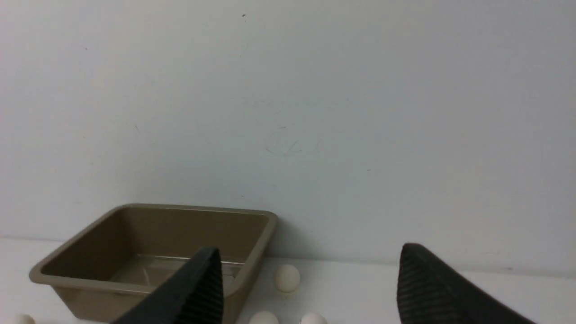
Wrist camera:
Looking through the camera, pixel column 400, row 148 is about 60.9cm away.
The distance from pixel column 400, row 148 to pixel column 292, row 70 is 19.7cm.
Pixel column 550, row 148 lies at roughly 56.8cm from the camera.
The camera depth at pixel column 120, row 204 is 75.2cm.
Pixel column 289, row 285 and pixel column 62, row 66 are 51.0cm apart.
Pixel column 550, row 148 lies at a distance from pixel column 120, row 204 of about 70.5cm.
